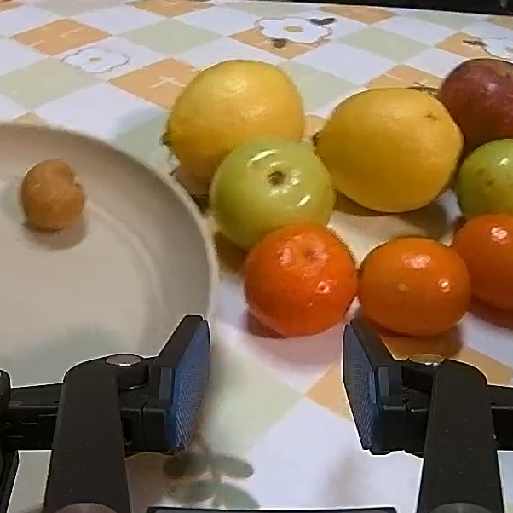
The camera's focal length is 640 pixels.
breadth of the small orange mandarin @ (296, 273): 4cm.
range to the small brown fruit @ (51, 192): 24cm.
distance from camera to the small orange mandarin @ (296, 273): 21cm.
